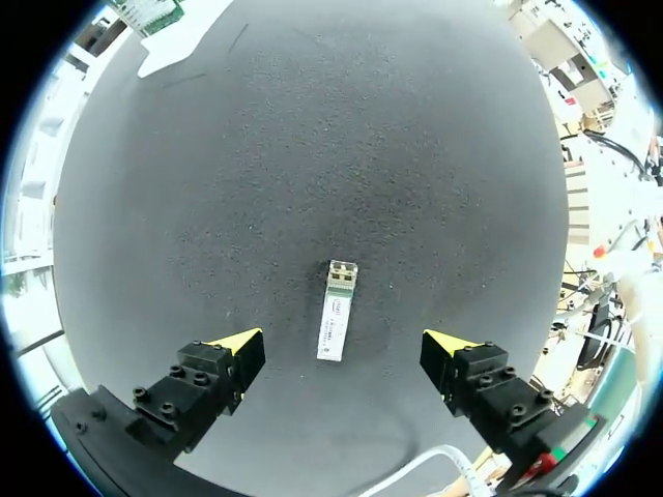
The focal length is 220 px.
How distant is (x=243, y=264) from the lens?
0.11m

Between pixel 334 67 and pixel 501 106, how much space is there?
13.1 centimetres

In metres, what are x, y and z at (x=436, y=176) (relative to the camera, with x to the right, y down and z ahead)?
(0.053, -0.043, 0.109)

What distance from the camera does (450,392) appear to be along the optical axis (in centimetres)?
6.7

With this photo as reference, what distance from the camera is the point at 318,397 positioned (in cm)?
11.7

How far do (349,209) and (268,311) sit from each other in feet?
0.23

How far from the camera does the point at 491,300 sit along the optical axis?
0.12 m

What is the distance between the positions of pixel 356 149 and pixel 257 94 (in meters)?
0.07

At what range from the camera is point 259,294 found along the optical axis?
11.0 centimetres

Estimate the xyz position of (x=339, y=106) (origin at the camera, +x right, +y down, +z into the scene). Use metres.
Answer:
(-0.001, -0.083, 0.103)

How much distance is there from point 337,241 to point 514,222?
12.1 centimetres

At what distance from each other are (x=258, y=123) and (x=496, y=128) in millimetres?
159

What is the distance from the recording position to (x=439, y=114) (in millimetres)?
105

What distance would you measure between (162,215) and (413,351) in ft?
0.59

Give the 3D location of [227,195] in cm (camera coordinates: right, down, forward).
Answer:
(-6.2, -3.2, 10.4)

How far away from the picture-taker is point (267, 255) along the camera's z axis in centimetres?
10.8

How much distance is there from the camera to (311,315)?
0.11 meters

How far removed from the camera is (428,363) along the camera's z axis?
94 mm
